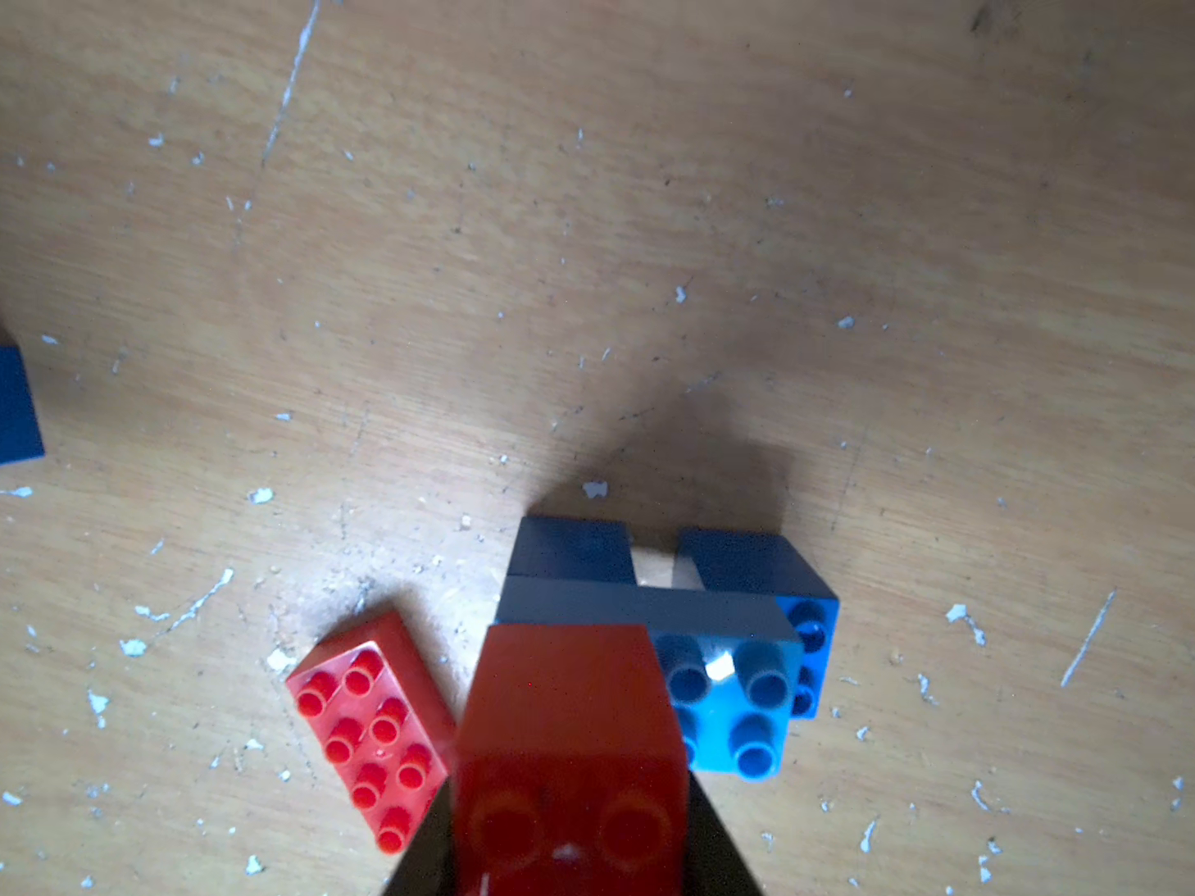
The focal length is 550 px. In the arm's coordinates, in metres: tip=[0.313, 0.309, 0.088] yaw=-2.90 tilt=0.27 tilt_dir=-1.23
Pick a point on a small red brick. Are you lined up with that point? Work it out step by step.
Small red brick: at (567, 748)
Where the gripper would land: (553, 802)
Offset right in the picture ≈ 0.003 m
Offset up in the picture ≈ 0.025 m
Picture right, in the arm's axes = (cos(yaw), sin(yaw)) = (cos(-2.90), sin(-2.90)) = (-0.971, -0.239)
Picture up, in the arm's axes = (-sin(yaw), cos(yaw)) = (0.239, -0.971)
Move = offset right × picture right + offset up × picture up = 0.003 × (-0.971, -0.239) + 0.025 × (0.239, -0.971) = (0.003, -0.025) m
Target = tip + move = (0.313, 0.309) + (0.003, -0.025) = (0.316, 0.284) m
Length of the move = √(0.003² + (-0.025)²) = 0.025 m
Lined up (within 0.02 m)? 0.025 ≥ 0.02, so no
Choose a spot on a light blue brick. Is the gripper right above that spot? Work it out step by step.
Light blue brick: at (733, 711)
Where the gripper would land: (553, 802)
Offset right in the picture ≈ 0.036 m
Offset up in the picture ≈ 0.005 m
Picture right, in the arm's axes = (cos(yaw), sin(yaw)) = (cos(-2.90), sin(-2.90)) = (-0.971, -0.239)
Picture up, in the arm's axes = (-sin(yaw), cos(yaw)) = (0.239, -0.971)
Move = offset right × picture right + offset up × picture up = 0.036 × (-0.971, -0.239) + 0.005 × (0.239, -0.971) = (-0.034, -0.013) m
Target = tip + move = (0.313, 0.309) + (-0.034, -0.013) = (0.279, 0.296) m
Length of the move = √((-0.034)² + (-0.013)²) = 0.036 m
Lined up (within 0.02 m)? 0.036 ≥ 0.02, so no
